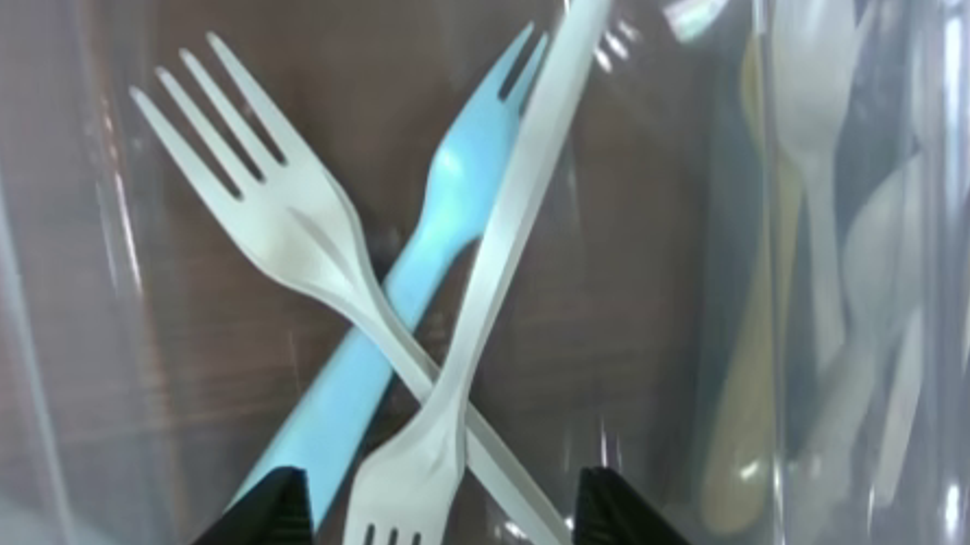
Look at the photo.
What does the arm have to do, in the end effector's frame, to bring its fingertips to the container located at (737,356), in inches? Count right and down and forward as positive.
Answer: (3.4, 1.9, 4.0)
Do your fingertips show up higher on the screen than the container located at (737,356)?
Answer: no
